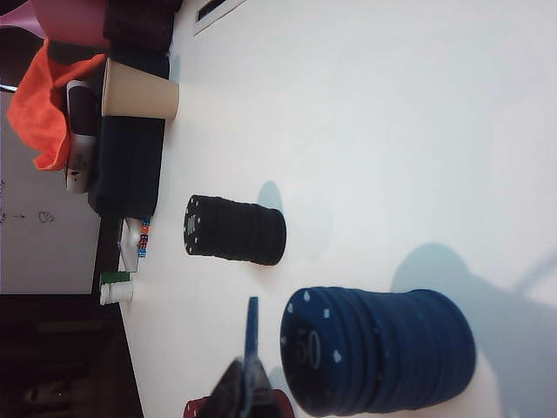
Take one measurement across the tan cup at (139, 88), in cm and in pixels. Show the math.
Physical span ≈ 9.7 cm
Edge pixels: (102, 86), (178, 91)
Apparent span = sqrt((178 - 102)^2 + (91 - 86)^2) = 76 px
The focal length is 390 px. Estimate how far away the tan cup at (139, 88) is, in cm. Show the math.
Distance from the camera = focal length * physical span / apparent span = 390 * 9.7 / 76 = 49.8 cm
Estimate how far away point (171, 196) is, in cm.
55.5
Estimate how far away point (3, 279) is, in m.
2.10
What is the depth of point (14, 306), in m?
2.27
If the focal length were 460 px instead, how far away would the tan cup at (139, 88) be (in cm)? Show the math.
Distance from the camera = focal length * physical span / apparent span = 460 * 9.7 / 76 = 58.7 cm
